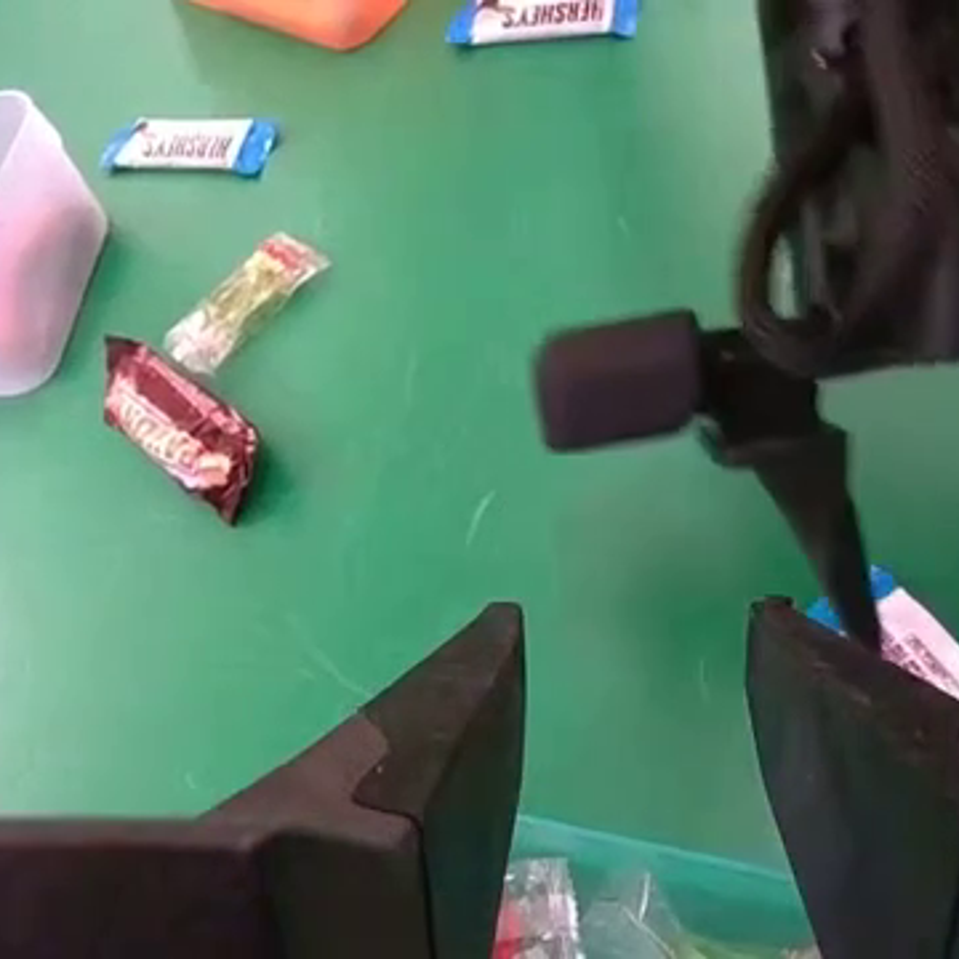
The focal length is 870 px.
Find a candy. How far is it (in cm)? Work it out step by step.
Position in the image: (193, 435)
Edges: (151, 457), (203, 389)
Size in pixels = sqrt((203 - 151)^2 + (457 - 389)^2) = 86 px
Actual size: about 3.3 cm
Distance = focal length * actual size / size in pixels = 870 * 3.3 / 86 = 33.4 cm
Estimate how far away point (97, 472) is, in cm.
36.3
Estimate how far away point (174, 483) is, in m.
0.353
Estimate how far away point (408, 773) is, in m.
0.064
